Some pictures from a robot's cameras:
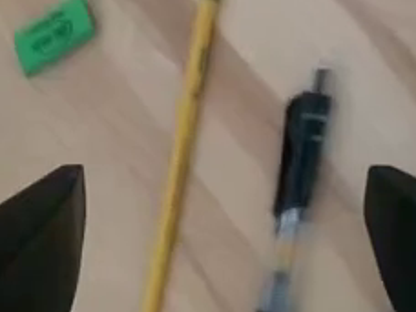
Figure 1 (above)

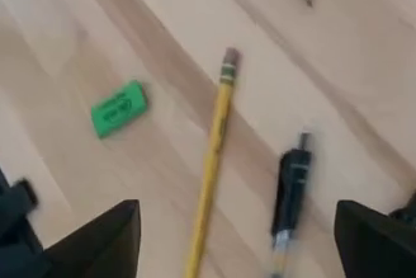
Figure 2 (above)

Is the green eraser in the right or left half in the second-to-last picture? left
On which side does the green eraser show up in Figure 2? left
